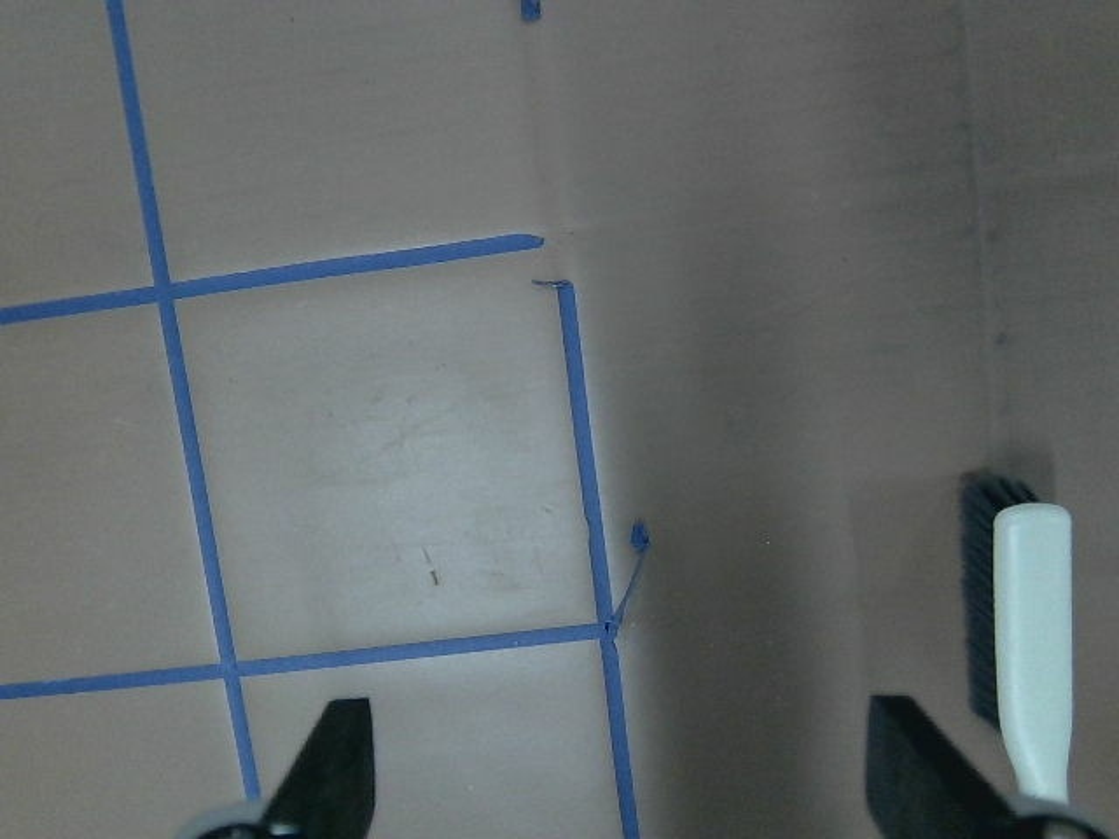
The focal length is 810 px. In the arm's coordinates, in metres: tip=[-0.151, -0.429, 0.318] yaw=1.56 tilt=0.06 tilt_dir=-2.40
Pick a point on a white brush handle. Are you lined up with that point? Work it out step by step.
White brush handle: pixel (1032, 532)
Going straight down, the gripper lands at: (613, 482)
Offset right in the picture ≈ 0.217 m
Offset up in the picture ≈ -0.022 m
Picture right, in the arm's axes = (cos(yaw), sin(yaw)) = (cos(1.56), sin(1.56)) = (0.011, 1.000)
Picture up, in the arm's axes = (-sin(yaw), cos(yaw)) = (-1.000, 0.011)
Move = offset right · picture right + offset up · picture up = 0.217 · (0.011, 1.000) + (-0.022) · (-1.000, 0.011) = (0.024, 0.217) m
Target = tip + move = (-0.151, -0.429) + (0.024, 0.217) = (-0.127, -0.212) m
Distance to move = √(0.024² + 0.217²) = 0.218 m
Lined up (within 0.02 m)? 0.218 ≥ 0.02, so no
